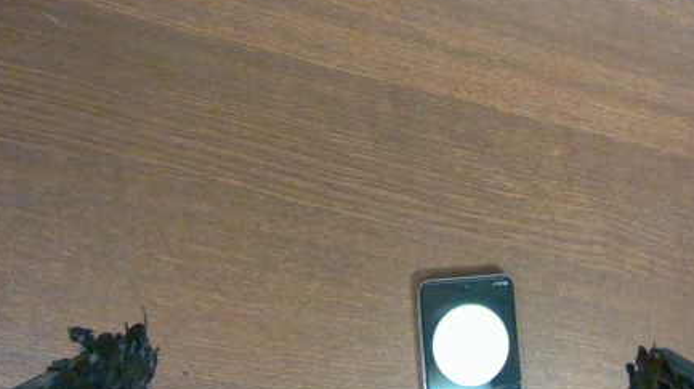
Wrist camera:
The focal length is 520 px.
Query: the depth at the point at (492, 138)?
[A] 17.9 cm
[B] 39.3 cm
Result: B
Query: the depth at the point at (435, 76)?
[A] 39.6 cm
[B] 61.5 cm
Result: A
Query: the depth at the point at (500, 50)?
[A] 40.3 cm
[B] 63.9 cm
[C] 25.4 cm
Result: A
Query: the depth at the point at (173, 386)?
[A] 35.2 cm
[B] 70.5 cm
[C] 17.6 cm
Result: A
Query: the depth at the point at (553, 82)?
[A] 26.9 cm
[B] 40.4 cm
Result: B
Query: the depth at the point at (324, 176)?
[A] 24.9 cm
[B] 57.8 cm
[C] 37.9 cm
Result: C
